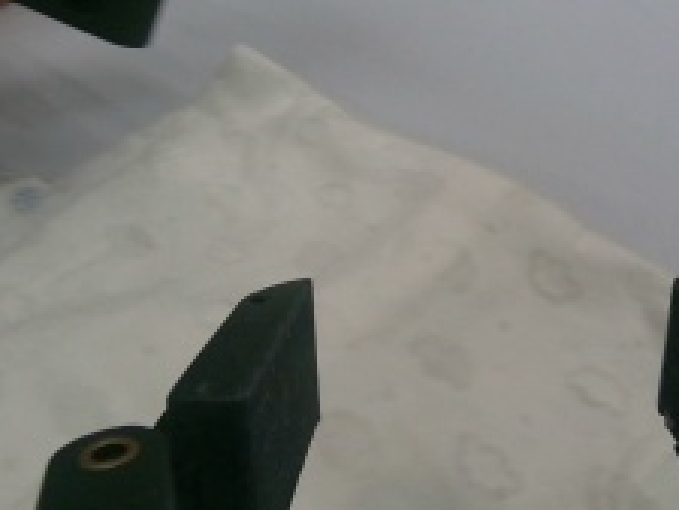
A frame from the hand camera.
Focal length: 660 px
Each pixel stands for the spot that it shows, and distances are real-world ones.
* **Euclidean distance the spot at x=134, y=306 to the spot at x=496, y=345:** 11.4 cm
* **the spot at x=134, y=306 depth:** 21.5 cm
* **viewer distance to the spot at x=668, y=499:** 14.9 cm
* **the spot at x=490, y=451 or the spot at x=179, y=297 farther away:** the spot at x=179, y=297
